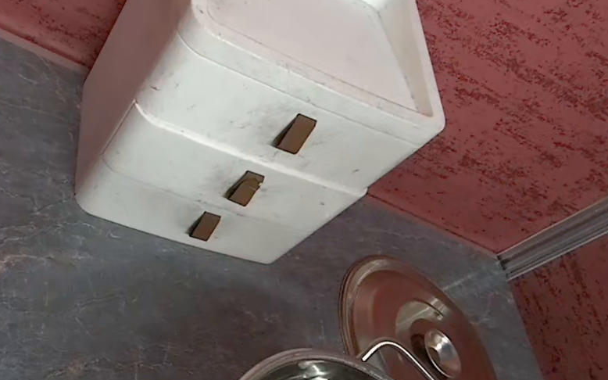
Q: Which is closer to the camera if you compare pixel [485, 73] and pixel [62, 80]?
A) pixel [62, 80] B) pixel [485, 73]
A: A
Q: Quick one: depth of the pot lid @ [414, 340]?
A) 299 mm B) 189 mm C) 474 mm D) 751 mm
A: D
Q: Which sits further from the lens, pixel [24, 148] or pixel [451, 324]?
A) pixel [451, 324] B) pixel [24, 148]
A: A
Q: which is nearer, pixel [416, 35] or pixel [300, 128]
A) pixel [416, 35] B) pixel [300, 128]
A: B
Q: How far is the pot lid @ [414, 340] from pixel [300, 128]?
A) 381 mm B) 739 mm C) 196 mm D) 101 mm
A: A
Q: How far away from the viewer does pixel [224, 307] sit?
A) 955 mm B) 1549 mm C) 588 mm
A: C
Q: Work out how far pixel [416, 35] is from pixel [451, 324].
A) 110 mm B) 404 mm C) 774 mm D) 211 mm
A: B
